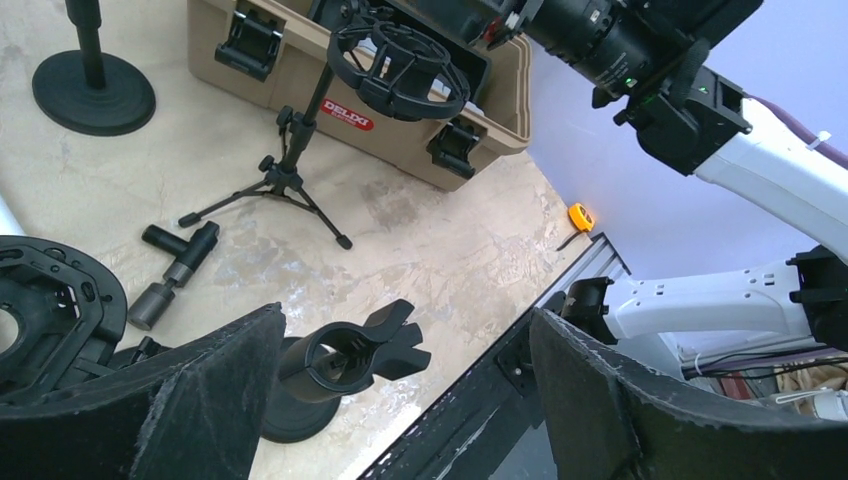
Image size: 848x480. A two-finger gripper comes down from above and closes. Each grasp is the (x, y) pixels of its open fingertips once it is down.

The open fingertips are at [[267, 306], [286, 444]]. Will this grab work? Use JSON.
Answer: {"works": false, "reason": "slips"}

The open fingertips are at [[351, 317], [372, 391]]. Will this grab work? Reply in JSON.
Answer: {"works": true}

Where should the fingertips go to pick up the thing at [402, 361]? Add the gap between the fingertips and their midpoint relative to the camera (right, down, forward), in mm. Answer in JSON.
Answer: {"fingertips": [[342, 314], [365, 404]], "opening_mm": 63, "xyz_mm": [-54, 80, 299]}

